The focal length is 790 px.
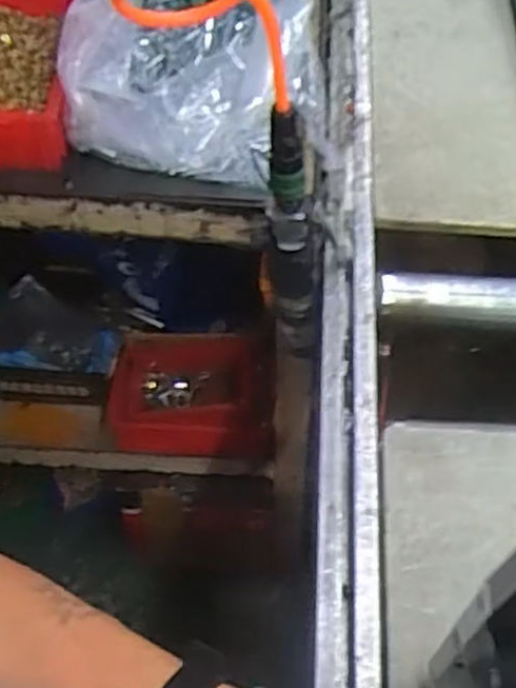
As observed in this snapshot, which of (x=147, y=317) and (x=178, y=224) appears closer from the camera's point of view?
(x=178, y=224)

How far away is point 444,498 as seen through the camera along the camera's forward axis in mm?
532

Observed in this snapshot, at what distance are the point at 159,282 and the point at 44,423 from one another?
230 mm

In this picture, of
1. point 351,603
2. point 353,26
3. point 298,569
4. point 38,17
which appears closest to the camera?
point 351,603

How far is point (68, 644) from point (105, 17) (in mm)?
542

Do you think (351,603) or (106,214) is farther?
(106,214)

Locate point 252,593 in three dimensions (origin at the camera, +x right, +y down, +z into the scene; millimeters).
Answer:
(-9, 395, 1228)

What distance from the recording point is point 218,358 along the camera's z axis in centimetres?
100.1

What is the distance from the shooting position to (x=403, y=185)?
2.371ft

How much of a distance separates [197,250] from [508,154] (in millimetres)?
410

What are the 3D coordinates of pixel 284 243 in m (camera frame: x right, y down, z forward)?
(0.022, -0.077, 0.626)

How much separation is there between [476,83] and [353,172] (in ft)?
0.631

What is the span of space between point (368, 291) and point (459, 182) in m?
0.152

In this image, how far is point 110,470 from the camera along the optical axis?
1.023m

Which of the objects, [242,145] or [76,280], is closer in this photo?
[242,145]

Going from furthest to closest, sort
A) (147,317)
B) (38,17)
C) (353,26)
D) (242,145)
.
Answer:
(147,317), (353,26), (38,17), (242,145)

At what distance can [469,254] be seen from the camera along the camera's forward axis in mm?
710

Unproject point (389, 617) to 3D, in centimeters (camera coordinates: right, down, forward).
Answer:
(8.4, 17.7, 49.4)

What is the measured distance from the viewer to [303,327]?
0.714 meters

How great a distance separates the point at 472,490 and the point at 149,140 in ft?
1.266

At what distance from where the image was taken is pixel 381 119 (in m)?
0.764

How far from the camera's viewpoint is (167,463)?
100.3 cm

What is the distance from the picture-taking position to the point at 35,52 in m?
0.759
